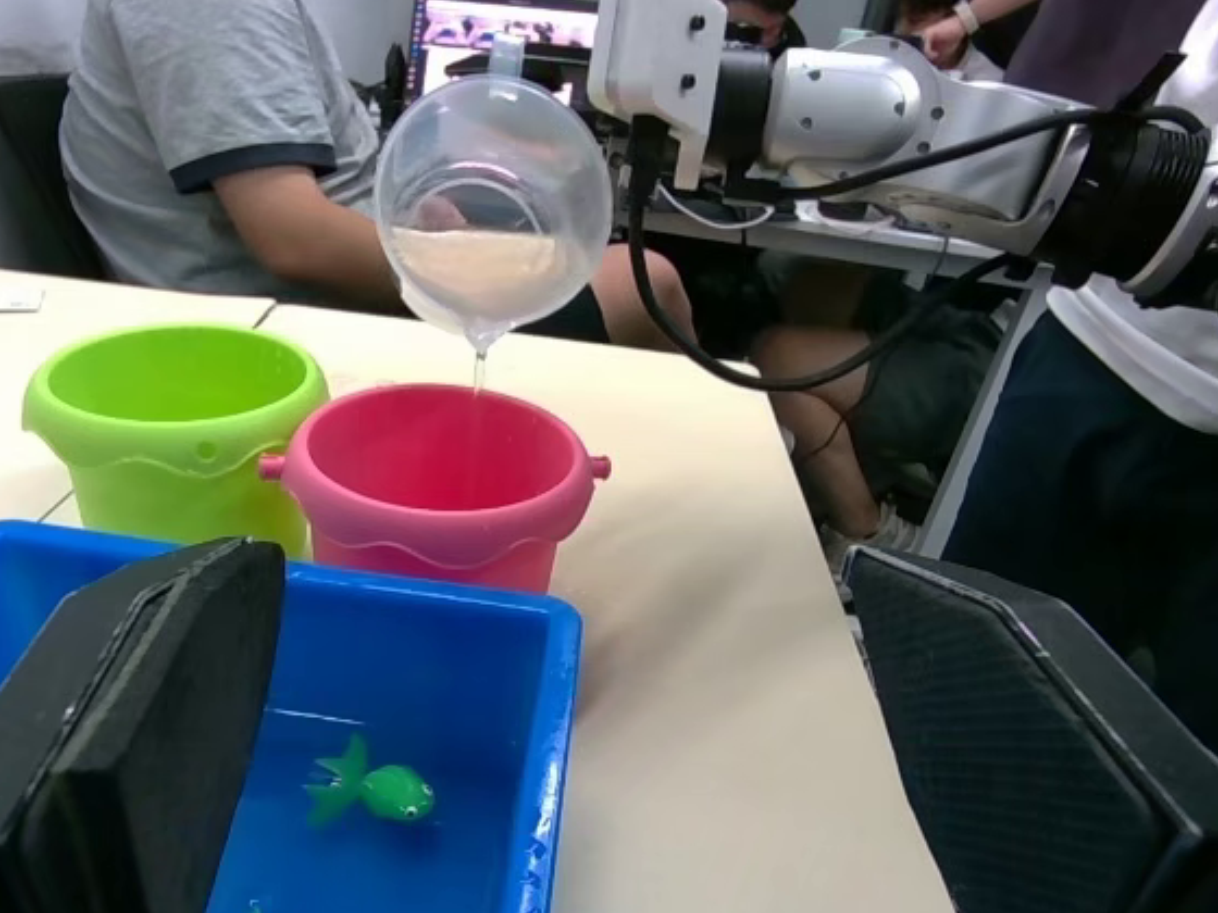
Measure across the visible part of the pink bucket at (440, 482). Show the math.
Real size: about 12.1 cm
Opposite edges: (261, 458), (587, 502)
Apparent size = sqrt((587 - 261)^2 + (502 - 458)^2) = 329 px
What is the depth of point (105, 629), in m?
0.07
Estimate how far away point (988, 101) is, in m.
0.31
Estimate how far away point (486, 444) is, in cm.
36.7
